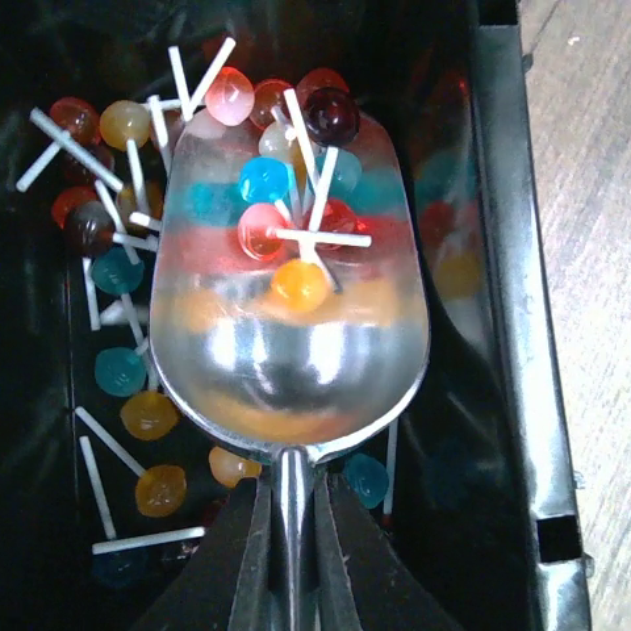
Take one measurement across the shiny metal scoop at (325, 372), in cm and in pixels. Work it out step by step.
Real span: about 5.4 cm
Edges: (156, 367), (422, 375)
Apparent span = sqrt((422 - 156)^2 + (375 - 367)^2) = 266 px
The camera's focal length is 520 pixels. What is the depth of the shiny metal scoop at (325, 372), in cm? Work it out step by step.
Distance = focal length * real span / apparent span = 520 * 5.4 / 266 = 10.6 cm
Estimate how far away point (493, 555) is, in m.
0.095
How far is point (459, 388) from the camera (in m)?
0.105
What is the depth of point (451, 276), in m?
0.103
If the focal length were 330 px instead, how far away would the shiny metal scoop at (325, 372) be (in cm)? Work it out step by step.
Distance = focal length * real span / apparent span = 330 * 5.4 / 266 = 6.7 cm
